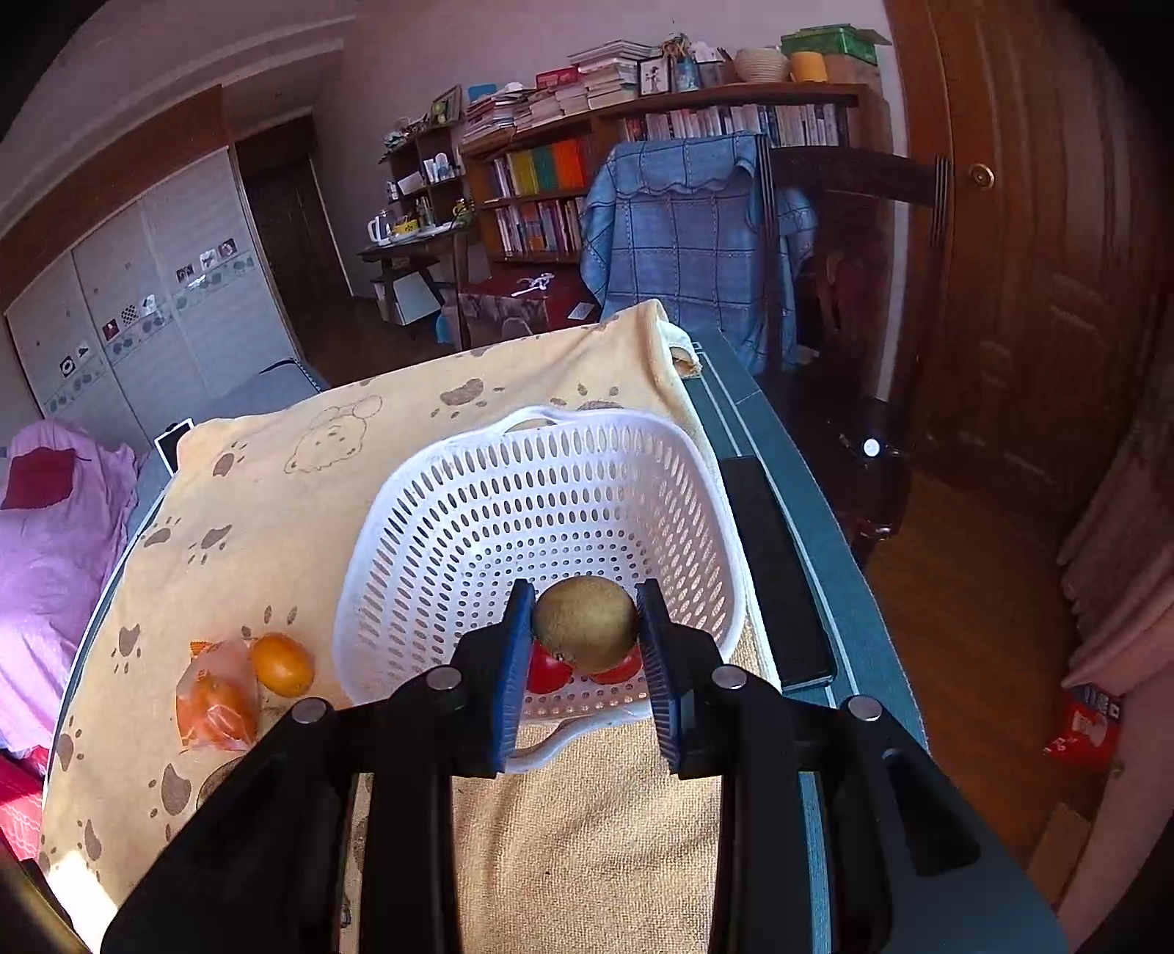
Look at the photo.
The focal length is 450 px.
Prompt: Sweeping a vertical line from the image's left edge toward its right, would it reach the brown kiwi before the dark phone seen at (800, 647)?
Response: Yes

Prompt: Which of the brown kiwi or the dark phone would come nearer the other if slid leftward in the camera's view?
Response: The dark phone

